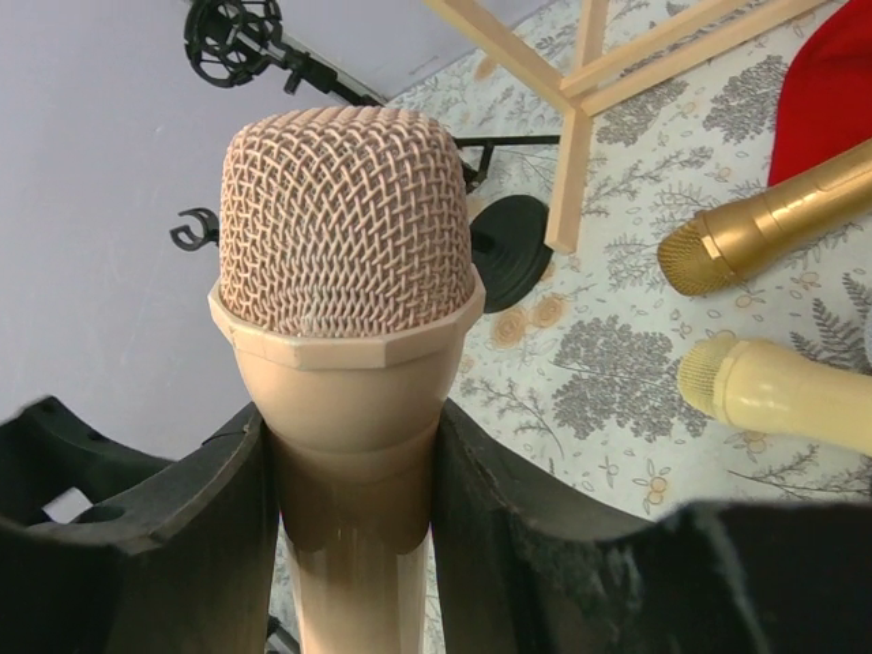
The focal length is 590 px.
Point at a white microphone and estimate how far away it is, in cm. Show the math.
Location: (751, 382)
Edges: (800, 435), (817, 364)
Size in pixels = √((817 - 800)² + (435 - 364)²) = 73 px
True size ≈ 3.4 cm
Depth = focal length · true size / size in pixels = 590 · 3.4 / 73 = 27.5 cm
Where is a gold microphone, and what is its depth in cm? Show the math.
Location: (740, 235)
Edges: (790, 178), (815, 237)
Size in pixels = √((815 - 790)² + (237 - 178)²) = 64 px
True size ≈ 3.4 cm
Depth = focal length · true size / size in pixels = 590 · 3.4 / 64 = 31.3 cm
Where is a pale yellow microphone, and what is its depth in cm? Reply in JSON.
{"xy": [346, 299], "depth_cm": 9.0}
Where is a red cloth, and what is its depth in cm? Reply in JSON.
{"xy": [856, 85], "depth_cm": 32.4}
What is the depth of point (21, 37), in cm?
67.9
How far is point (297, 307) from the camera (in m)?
0.09
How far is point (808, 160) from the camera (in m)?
0.34
